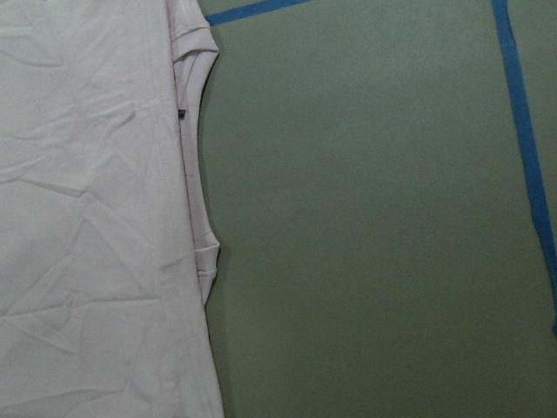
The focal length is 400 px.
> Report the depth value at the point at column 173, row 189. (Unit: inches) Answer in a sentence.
It's roughly 12.2 inches from the lens.
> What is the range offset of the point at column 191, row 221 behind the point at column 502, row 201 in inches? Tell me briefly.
Close to 1.9 inches.
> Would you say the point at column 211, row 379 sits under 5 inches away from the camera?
No
